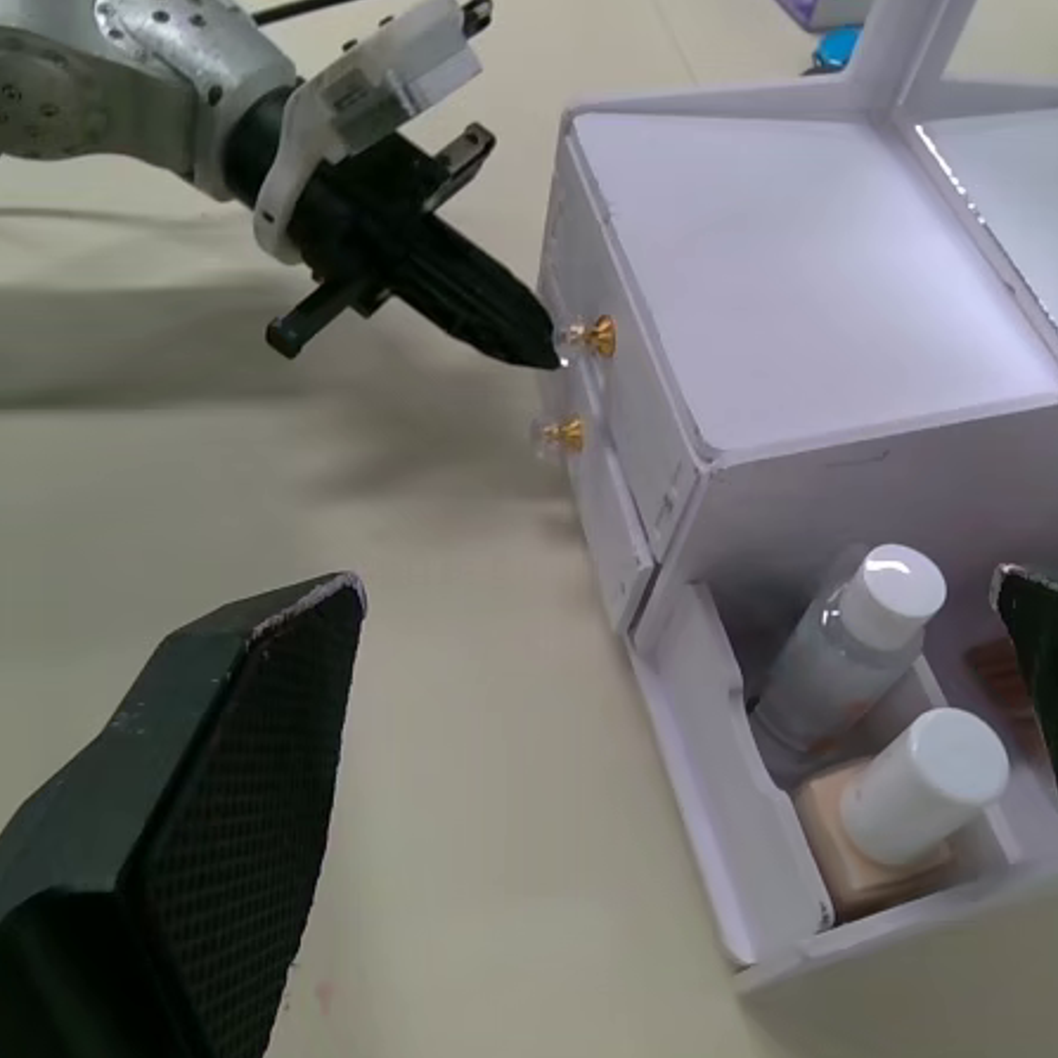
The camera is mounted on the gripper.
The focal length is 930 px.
Question: A person faces the camera. To push the gold knob toward the white cap @ (926, 784), which way should they slide it, their left or right?
Answer: Left

Question: If a ripple spread out evenly in all directions from the camera, which object would it pass second, the gold knob or the white cap @ (926, 784)?
Answer: The gold knob

Question: Counting the gold knob and the white cap @ (926, 784), how many lie further left in the image than the white cap @ (926, 784): one or none?
Answer: One

Question: Treated as a south-up map, would the gold knob lie to the south of the white cap @ (926, 784)?
Answer: Yes

Question: For which would a laser rangefinder at the camera measure a shorter light flight time: the gold knob or the white cap @ (926, 784)?
Answer: The white cap

